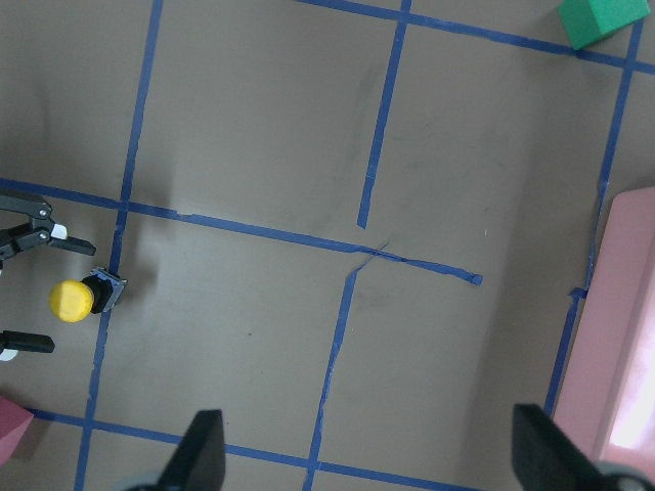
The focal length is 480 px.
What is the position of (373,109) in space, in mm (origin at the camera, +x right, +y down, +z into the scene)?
(45, -139, 480)

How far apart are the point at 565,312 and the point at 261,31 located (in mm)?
426

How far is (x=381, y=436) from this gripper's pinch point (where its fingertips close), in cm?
38.0

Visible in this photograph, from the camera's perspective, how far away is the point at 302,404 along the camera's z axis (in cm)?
50.5

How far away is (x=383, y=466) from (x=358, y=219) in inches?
10.56

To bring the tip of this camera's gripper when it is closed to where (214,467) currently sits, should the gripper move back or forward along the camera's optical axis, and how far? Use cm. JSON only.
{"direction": "back", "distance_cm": 2.6}

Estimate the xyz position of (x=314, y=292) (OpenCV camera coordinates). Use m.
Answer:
(-0.015, 0.047, 0.496)

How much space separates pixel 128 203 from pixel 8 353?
0.573 ft

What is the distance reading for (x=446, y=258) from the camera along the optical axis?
0.49 meters

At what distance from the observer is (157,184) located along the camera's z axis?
1.591 ft

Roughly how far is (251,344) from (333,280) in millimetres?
109

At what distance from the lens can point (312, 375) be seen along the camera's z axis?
1.650 ft

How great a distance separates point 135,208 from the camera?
487 millimetres

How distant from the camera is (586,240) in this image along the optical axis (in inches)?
19.44

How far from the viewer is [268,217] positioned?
0.49 metres

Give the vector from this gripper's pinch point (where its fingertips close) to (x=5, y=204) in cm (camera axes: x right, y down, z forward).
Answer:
(-25.7, -9.0, 19.8)

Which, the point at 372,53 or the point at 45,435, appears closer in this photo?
the point at 372,53

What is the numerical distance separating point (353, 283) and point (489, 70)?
25.6 centimetres

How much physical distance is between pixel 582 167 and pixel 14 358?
0.62 metres

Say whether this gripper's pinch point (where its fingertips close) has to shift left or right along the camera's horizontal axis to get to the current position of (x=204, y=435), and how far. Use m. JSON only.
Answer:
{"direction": "left", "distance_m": 0.046}

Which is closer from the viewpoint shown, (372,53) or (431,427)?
(372,53)

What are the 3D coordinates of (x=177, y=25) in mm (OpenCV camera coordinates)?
(-150, -221, 471)

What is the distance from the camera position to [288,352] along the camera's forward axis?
0.50 meters

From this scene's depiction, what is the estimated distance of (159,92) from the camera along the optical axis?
1.565ft
